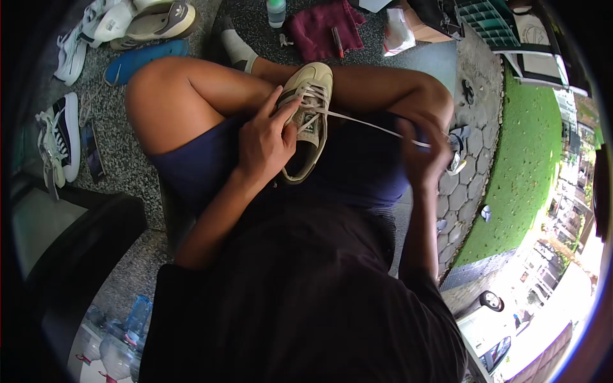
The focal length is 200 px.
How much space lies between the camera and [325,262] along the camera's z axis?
250mm

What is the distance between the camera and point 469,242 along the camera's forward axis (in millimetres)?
1226

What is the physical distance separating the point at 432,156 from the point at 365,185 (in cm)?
18.6

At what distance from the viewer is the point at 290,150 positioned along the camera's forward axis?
0.310 metres

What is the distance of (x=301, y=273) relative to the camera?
23.1 cm

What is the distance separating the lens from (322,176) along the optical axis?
0.413 metres

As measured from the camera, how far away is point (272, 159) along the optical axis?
292 mm

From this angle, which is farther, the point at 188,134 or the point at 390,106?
the point at 390,106

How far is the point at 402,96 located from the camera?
0.333 metres

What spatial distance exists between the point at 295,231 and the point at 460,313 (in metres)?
4.279

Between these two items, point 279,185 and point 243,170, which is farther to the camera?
point 279,185

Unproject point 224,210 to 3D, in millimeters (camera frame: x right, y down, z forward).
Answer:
(-142, 28, 302)

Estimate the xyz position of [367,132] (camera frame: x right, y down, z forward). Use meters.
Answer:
(0.138, -0.147, 0.444)

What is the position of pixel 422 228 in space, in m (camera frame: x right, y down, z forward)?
(0.211, 0.065, 0.321)

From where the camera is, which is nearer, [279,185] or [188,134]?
[188,134]

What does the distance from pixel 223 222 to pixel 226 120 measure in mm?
171

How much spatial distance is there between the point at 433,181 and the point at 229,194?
34.7 cm

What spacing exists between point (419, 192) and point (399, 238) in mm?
168

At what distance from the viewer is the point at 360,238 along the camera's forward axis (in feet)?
1.074

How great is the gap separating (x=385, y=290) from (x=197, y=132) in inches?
14.29

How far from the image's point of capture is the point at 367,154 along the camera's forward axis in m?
0.438
